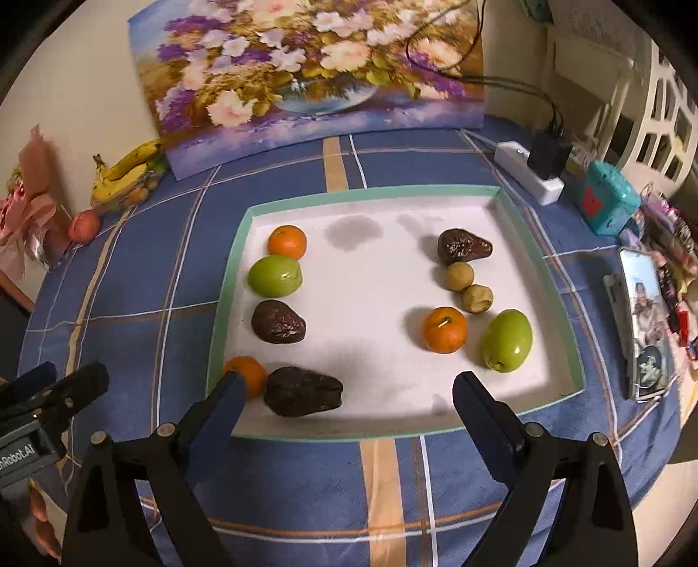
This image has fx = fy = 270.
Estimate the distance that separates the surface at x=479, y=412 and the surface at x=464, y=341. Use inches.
around 4.3 in
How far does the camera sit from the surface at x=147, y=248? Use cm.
around 30.9 cm
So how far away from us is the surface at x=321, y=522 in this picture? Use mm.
around 142 mm
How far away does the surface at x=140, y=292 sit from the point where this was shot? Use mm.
around 269 mm
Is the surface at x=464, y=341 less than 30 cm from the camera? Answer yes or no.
yes
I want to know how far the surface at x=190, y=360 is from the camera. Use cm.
around 21.8 cm
